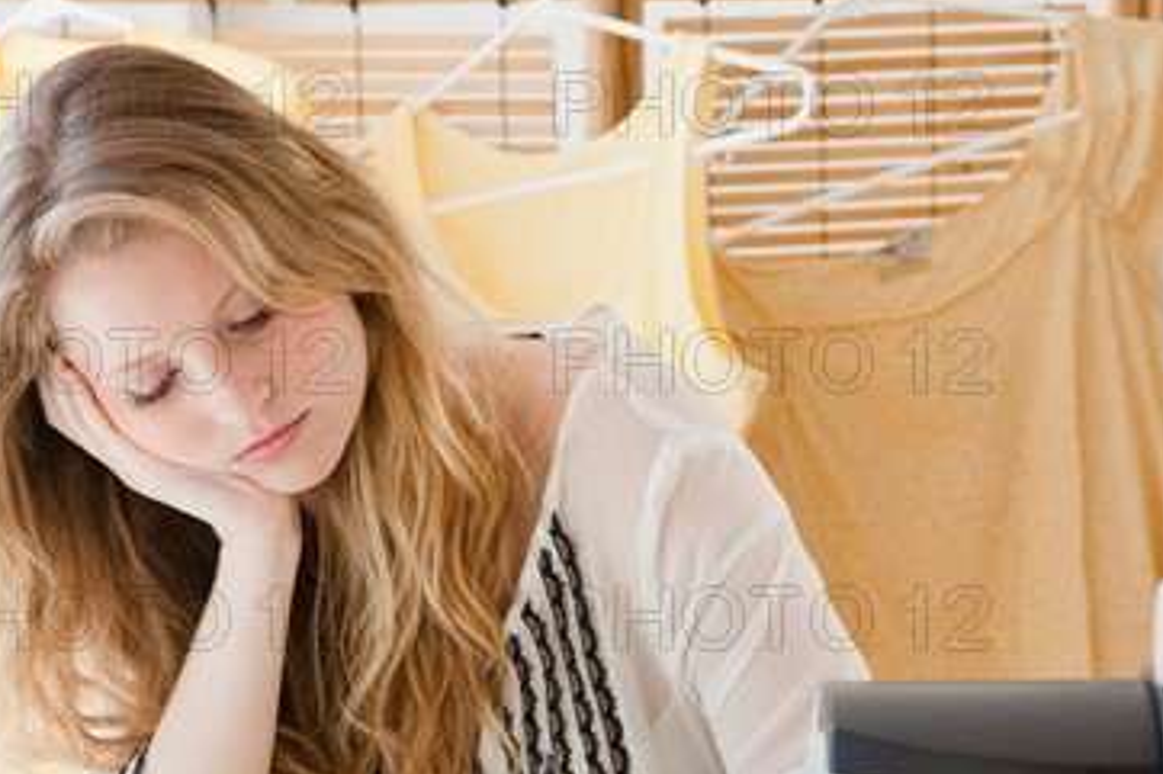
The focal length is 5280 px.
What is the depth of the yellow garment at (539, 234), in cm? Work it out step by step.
Opposite edges: (693, 37), (695, 389)
Physical span ≈ 26.1 cm
Span in the image = √((695 - 693)² + (389 - 37)²) = 352 px
Distance from the camera = focal length · physical span / span in the image = 5280 · 26.1 / 352 = 391.5 cm
